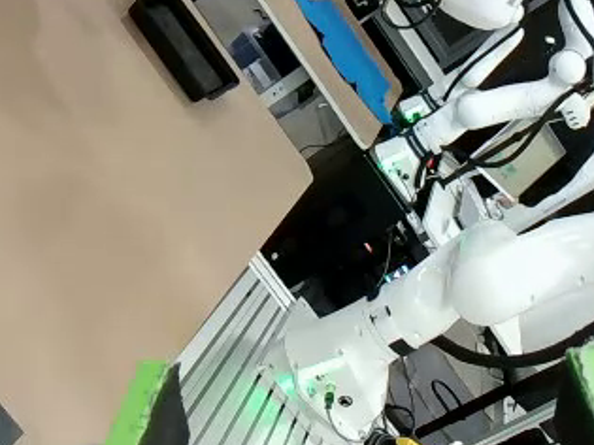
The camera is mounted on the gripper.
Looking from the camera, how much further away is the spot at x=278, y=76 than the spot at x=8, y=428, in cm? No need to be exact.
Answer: ~187 centimeters
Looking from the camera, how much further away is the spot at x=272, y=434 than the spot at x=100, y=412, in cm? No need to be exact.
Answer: ~41 centimeters
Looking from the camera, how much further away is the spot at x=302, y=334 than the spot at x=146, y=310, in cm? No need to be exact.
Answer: ~41 centimeters
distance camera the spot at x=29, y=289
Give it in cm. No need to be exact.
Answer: ~53 centimeters
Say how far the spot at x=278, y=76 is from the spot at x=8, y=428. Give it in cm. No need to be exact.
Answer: ~197 centimeters
